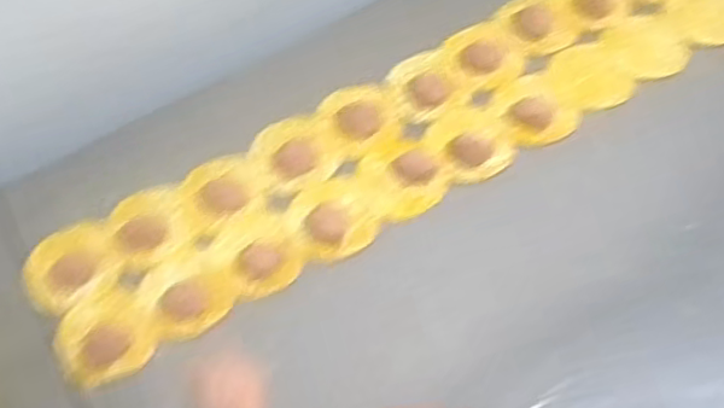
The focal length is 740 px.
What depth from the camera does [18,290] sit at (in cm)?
64.6

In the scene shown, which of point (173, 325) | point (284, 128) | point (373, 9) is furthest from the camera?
point (373, 9)

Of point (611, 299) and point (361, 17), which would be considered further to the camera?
point (361, 17)

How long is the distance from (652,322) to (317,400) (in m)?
0.296

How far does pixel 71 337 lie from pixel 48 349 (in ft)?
0.070

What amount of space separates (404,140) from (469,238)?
4.50 inches

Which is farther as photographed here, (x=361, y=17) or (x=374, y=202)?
(x=361, y=17)

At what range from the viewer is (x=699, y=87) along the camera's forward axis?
70.4cm

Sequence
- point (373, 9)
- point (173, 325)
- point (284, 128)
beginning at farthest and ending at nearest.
point (373, 9)
point (284, 128)
point (173, 325)

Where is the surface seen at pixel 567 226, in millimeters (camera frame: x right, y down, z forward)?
(185, 20, 663)

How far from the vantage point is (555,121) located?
0.688 meters

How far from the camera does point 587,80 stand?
28.28 inches

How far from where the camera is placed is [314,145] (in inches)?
27.80

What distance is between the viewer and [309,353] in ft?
2.076

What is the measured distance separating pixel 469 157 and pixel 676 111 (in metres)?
0.198

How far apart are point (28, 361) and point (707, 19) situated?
0.721 meters

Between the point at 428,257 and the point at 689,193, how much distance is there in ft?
0.769

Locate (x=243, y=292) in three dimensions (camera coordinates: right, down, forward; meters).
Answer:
(-0.103, 0.077, 0.640)

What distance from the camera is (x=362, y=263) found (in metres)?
0.659

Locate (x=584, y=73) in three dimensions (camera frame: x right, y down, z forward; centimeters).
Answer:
(21.9, -12.9, 72.4)

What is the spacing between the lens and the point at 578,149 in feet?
2.233

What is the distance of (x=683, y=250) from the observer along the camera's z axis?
63.7 centimetres

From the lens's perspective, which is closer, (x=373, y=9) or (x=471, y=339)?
(x=471, y=339)
